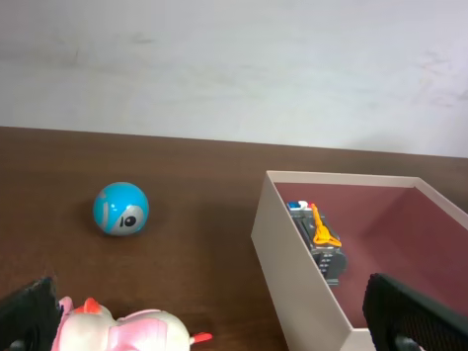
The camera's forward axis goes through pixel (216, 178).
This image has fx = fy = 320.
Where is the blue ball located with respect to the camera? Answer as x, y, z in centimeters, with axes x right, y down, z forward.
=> (-9.8, 2.6, 33.2)
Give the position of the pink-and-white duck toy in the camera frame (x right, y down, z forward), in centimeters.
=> (-4.5, 10.2, 21.0)
